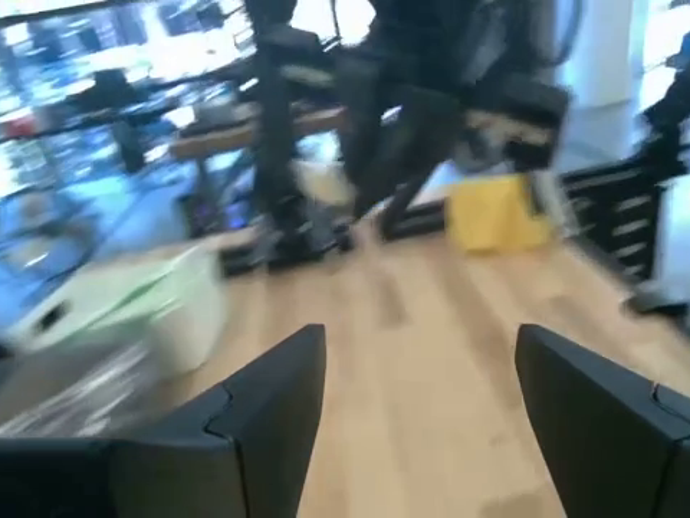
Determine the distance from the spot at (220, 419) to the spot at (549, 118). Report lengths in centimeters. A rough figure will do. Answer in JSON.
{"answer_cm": 22}
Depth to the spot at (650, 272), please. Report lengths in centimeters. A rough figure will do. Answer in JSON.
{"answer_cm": 74}
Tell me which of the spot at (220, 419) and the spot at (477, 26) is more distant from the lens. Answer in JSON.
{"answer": "spot at (477, 26)"}
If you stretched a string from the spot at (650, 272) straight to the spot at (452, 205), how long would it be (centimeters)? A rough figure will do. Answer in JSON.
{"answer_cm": 39}
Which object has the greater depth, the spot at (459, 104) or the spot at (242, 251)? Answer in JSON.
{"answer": "spot at (242, 251)"}
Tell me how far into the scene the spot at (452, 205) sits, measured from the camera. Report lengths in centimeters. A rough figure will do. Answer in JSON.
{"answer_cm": 65}
